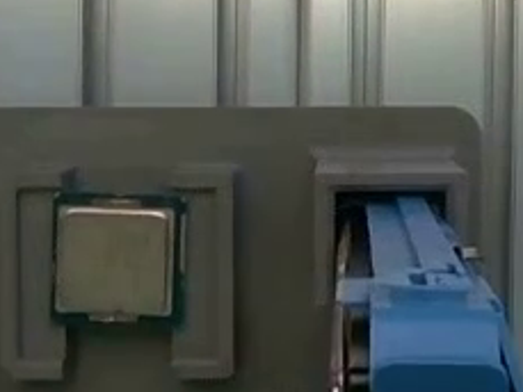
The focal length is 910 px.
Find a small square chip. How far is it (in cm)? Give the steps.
Position in the image: (115, 260)
Edges: (53, 256), (179, 262)
Apparent size = √((179 - 53)² + (262 - 256)²) = 126 px
True size ≈ 3.4 cm
Distance = focal length × true size / apparent size = 910 × 3.4 / 126 = 24.6 cm
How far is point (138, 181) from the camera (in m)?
0.257
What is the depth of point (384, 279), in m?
0.138
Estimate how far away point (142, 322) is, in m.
0.254
